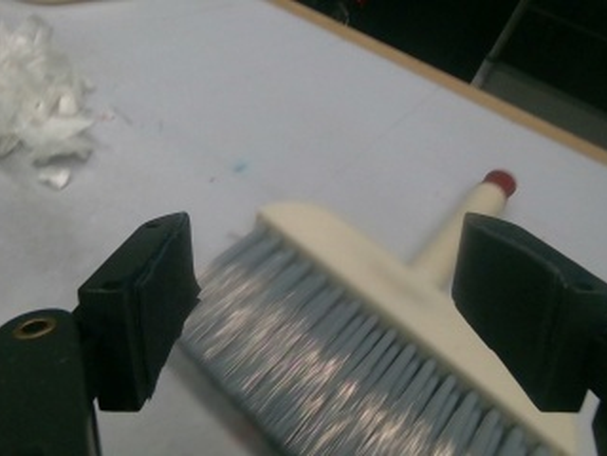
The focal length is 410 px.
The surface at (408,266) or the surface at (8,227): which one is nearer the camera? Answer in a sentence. Of the surface at (408,266) and the surface at (8,227), the camera is closer to the surface at (8,227).
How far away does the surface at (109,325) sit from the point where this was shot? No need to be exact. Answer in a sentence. The distance from the camera to the surface at (109,325) is 7 centimeters.
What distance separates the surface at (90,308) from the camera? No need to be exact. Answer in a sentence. The camera's distance to the surface at (90,308) comes out to 7 centimeters.
